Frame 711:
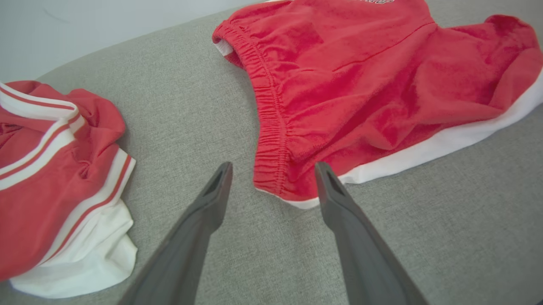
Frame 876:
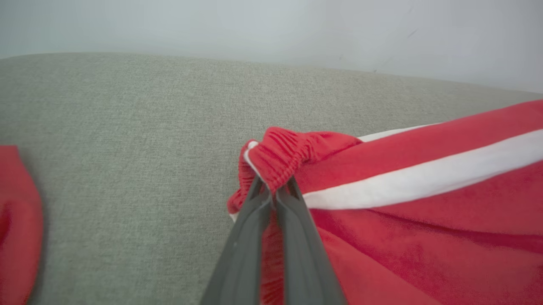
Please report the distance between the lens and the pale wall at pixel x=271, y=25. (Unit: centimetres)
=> 34.3
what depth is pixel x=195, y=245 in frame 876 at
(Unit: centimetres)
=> 12.1
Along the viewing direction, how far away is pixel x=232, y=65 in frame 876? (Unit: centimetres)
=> 23.4
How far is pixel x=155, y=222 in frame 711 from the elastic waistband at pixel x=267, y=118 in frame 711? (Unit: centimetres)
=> 11.4
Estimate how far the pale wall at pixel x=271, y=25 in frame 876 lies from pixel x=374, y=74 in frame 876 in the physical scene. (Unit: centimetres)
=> 19.1
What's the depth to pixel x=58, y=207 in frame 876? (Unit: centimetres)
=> 12.4
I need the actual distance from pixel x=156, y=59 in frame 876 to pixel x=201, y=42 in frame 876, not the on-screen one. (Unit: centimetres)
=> 15.7
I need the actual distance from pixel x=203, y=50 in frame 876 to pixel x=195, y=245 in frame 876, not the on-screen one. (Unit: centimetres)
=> 35.1
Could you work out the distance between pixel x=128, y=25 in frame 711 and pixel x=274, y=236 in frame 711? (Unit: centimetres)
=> 51.3
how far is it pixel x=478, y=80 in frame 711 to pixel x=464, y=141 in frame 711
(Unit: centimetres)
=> 6.3
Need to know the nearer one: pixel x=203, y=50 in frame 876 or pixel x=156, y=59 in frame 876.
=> pixel x=156, y=59 in frame 876
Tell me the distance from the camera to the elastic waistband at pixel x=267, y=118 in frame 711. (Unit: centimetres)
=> 14.4
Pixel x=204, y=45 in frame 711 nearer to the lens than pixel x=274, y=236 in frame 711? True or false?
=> false
